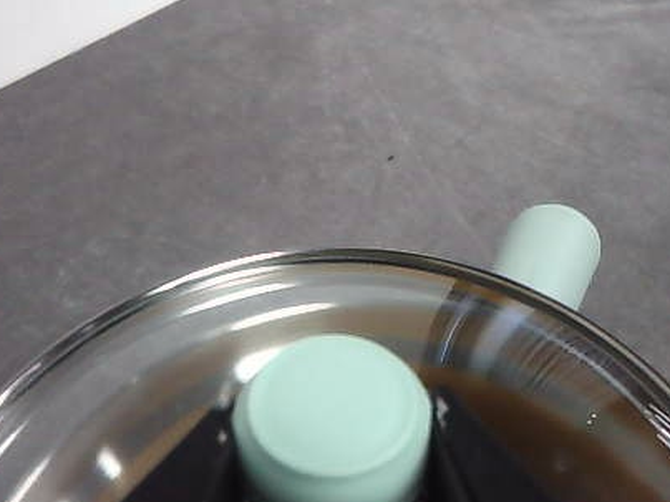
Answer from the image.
Looking at this photo, what's the depth of the lid at (125, 418)?
162mm

Looking at this photo, what's the depth of point (83, 146)?
499mm

Looking at this photo, what's the depth of the dark grey table at (339, 86)?
551mm

Looking at this photo, what's the depth of point (577, 262)?
248mm

Looking at this photo, what's the depth of point (43, 146)?
500mm

Looking at this photo, what's the depth of point (339, 231)?
433mm

Along the viewing direction, how far away is point (42, 473)?
154mm

